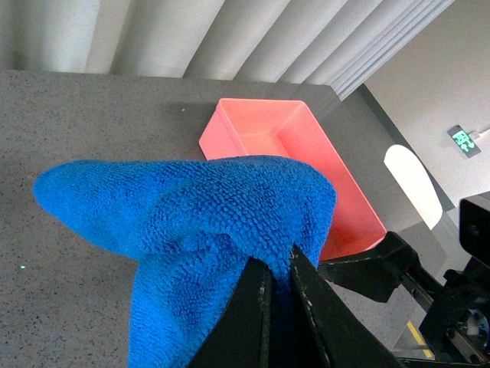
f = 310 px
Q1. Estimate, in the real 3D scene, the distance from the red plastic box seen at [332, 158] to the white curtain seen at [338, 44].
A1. 39.6 cm

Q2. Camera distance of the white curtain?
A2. 83.4 cm

